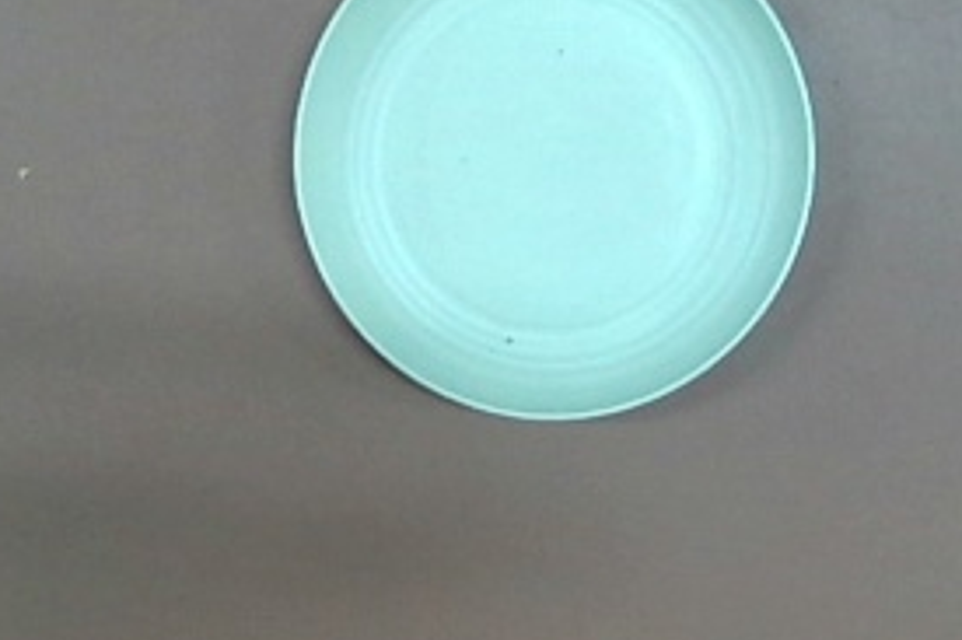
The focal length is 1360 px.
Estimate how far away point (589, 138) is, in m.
0.600
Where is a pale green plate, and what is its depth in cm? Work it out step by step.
Position in the image: (554, 131)
Edge pixels: (295, 155), (813, 155)
Size in the image = 813 - 295 = 518 px
Real size ≈ 22.5 cm
Depth = focal length · real size / size in the image = 1360 · 22.5 / 518 = 59.1 cm
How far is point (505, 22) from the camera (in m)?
0.591
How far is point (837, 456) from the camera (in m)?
0.626
